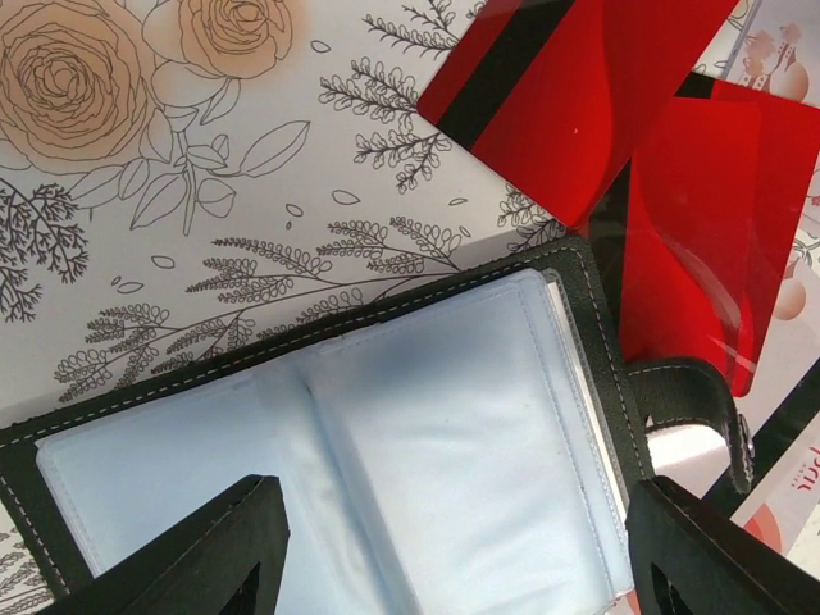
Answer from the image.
**Question:** what in-plane offset gets the end effector aligned with the red credit card at (547, 95) in the wrist cam view
Use centimetres. A rough figure will do.
**Answer:** Right: 2 cm and up: 6 cm

**Question:** What is the projected distance from the fingertips to the strap at (679, 387) along the approach direction? Use centimetres. A rough figure will do.
**Answer:** 6 cm

**Question:** Measured only along the gripper's pointing direction, how far away from the fingertips is the red credit card at (547, 95)? Use centimetres. A rough figure will do.
**Answer:** 8 cm

**Question:** Is the strap at (679, 387) located at the right of the gripper, in this picture? True or false?
**Answer:** True

**Question:** Is the fingertip distance to the card holder at (437, 415) shorter than 3 cm? True or false?
**Answer:** False

